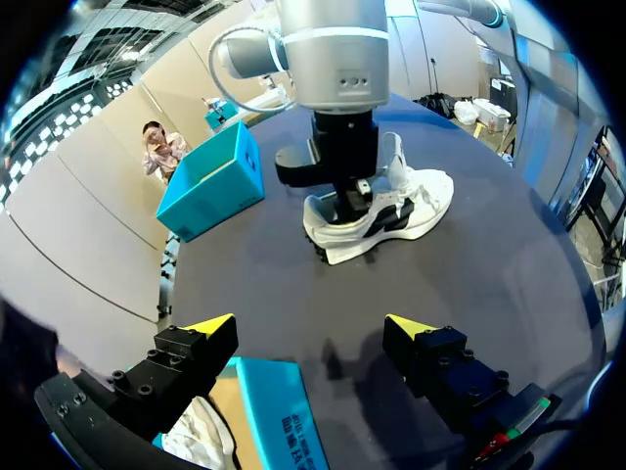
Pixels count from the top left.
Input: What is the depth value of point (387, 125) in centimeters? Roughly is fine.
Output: 55
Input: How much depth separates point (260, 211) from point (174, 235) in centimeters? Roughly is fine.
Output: 147
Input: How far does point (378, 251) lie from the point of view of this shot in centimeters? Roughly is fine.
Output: 35
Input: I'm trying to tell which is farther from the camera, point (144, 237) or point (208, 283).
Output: point (144, 237)
